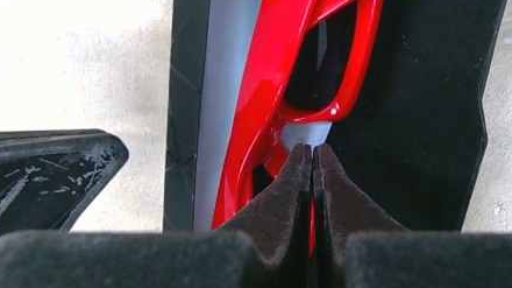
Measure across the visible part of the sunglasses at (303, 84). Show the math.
Actual span ≈ 3.6 cm
Edge pixels: (244, 72), (358, 97)
Span in pixels = sqrt((358 - 244)^2 + (97 - 72)^2) = 117 px
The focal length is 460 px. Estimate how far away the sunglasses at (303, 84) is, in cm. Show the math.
Depth = focal length * actual span / span in pixels = 460 * 3.6 / 117 = 14.2 cm
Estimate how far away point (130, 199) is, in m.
0.209
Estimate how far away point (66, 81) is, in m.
0.201
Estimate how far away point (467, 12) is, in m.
0.126
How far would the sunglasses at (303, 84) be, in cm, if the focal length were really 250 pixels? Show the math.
Depth = focal length * actual span / span in pixels = 250 * 3.6 / 117 = 7.7 cm
